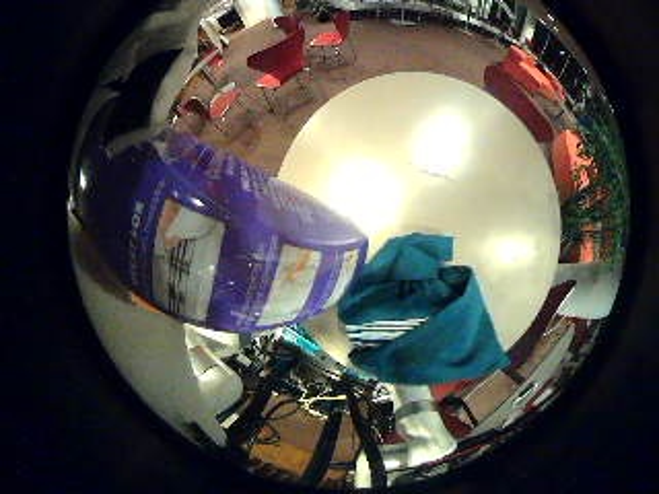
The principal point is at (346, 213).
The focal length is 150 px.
**Which of these two is further from the camera: the point at <318, 161>, the point at <406, 291>?
A: the point at <318, 161> B: the point at <406, 291>**
A

**Say the depth of the point at <468, 208>.
A: 46.2 centimetres B: 30.9 centimetres**
B

**82 centimetres: is the point at <412, 140> farther than that from the camera?
A: Yes B: No**
B

